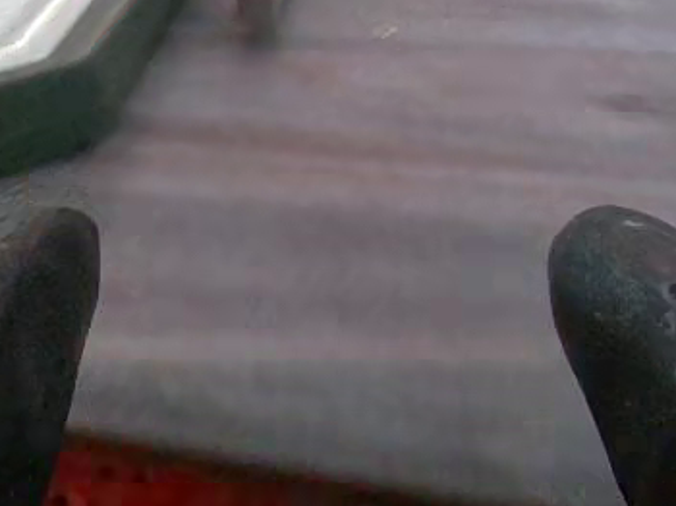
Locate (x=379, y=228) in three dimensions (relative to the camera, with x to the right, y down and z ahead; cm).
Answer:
(0.8, -0.5, 16.6)

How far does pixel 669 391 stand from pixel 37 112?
0.447 ft

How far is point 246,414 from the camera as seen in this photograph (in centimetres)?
13.3

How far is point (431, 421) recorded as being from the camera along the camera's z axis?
0.13 meters

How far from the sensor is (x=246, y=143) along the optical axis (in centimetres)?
18.4

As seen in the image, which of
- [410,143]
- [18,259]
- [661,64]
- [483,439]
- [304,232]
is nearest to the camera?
[18,259]

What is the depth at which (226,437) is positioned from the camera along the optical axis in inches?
5.22

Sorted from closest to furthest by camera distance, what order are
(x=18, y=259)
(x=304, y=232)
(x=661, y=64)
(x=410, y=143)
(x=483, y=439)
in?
(x=18, y=259) → (x=483, y=439) → (x=304, y=232) → (x=410, y=143) → (x=661, y=64)

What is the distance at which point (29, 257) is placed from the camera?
0.08 meters

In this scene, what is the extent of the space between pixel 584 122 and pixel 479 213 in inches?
2.11

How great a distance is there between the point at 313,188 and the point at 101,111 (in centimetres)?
5.3

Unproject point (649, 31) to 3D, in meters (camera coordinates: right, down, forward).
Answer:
(0.099, -0.071, 0.253)

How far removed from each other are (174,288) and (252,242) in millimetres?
20

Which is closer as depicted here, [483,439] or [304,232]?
[483,439]

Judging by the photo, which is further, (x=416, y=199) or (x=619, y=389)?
(x=416, y=199)

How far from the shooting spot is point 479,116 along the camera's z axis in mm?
204

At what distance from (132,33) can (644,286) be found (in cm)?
15.2

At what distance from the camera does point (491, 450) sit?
0.433ft

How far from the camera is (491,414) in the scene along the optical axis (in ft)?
0.44

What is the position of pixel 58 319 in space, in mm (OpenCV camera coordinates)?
(-30, 7, 83)

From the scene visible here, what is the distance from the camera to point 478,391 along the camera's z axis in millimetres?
138

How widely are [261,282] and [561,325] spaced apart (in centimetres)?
6.6

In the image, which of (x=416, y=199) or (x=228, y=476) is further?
(x=416, y=199)
